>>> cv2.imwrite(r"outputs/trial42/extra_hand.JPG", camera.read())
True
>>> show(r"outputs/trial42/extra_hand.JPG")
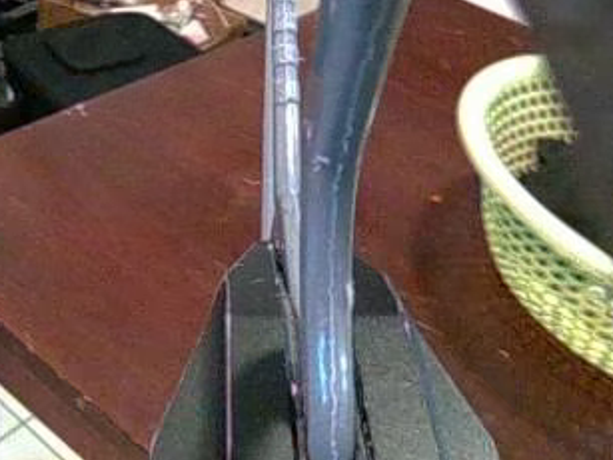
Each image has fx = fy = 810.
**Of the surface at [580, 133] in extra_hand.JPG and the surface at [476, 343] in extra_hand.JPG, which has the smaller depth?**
the surface at [580, 133] in extra_hand.JPG

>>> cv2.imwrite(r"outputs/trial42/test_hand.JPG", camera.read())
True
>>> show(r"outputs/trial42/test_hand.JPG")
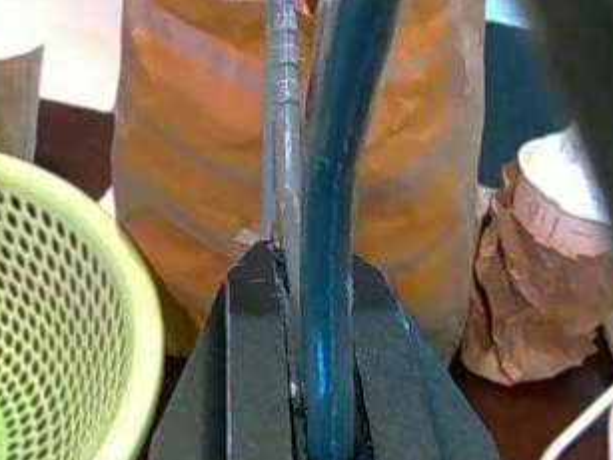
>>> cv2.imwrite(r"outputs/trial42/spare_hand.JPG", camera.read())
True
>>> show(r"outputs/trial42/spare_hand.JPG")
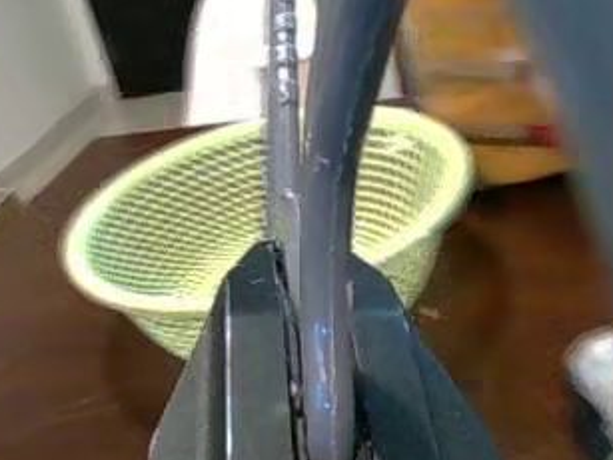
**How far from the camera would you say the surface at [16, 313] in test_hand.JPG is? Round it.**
approximately 45 centimeters

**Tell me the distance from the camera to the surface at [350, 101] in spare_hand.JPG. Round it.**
approximately 6 centimeters

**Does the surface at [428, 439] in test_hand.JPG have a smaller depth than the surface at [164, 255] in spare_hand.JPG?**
yes

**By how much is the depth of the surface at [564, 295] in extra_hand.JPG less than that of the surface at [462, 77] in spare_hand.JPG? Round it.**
23 centimeters

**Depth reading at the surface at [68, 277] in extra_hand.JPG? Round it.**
approximately 43 centimeters

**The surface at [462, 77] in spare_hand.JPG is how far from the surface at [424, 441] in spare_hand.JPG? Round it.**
approximately 59 centimeters

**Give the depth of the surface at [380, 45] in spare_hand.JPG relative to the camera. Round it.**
approximately 6 centimeters

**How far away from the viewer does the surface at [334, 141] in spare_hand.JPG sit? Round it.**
approximately 6 centimeters

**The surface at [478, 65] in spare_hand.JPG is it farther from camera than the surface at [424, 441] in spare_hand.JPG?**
yes

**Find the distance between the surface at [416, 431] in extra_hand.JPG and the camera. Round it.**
approximately 7 centimeters

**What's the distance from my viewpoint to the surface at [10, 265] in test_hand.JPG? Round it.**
approximately 45 centimeters

